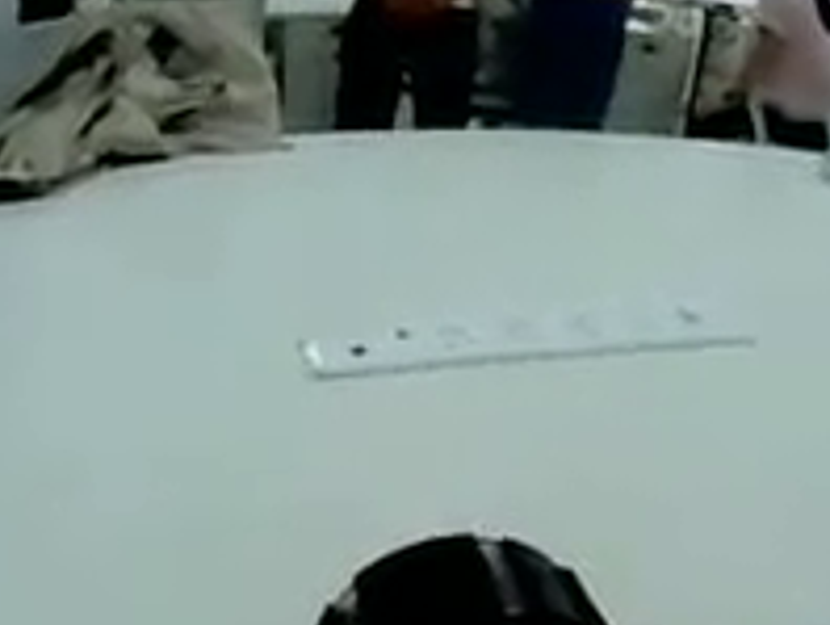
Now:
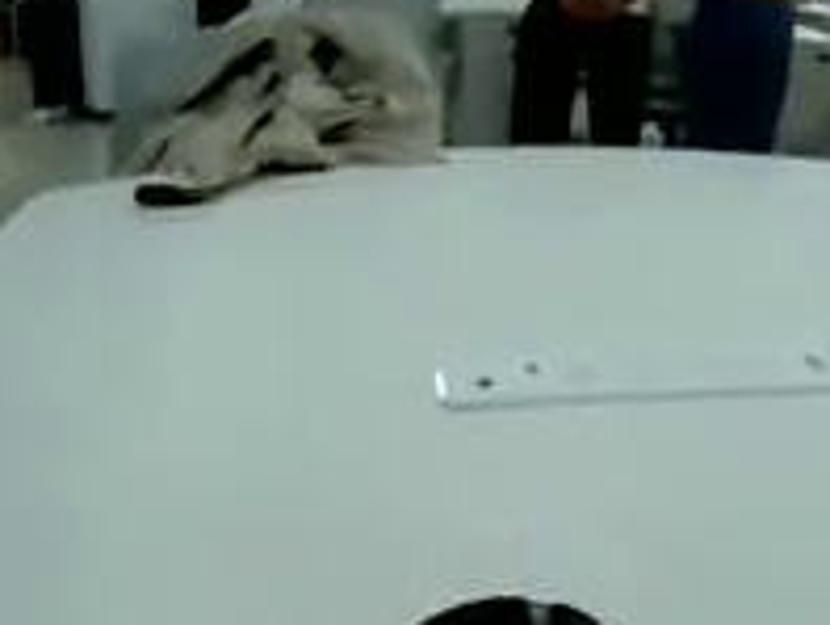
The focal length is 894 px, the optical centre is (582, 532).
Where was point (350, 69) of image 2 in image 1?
[187, 58]
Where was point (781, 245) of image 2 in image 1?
[636, 214]
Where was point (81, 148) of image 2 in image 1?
out of view
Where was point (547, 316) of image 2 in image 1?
[412, 287]
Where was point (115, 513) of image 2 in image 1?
out of view
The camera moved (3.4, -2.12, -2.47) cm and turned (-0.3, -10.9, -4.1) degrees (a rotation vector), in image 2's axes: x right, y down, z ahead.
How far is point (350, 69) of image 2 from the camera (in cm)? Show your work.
Same point in image 1: (187, 58)
Lens distortion: too large to triangulate
Estimated depth ≈ 102.7 cm
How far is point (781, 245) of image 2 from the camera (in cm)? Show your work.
Same point in image 1: (636, 214)
Lens distortion: too large to triangulate
Estimated depth ≈ 80.2 cm
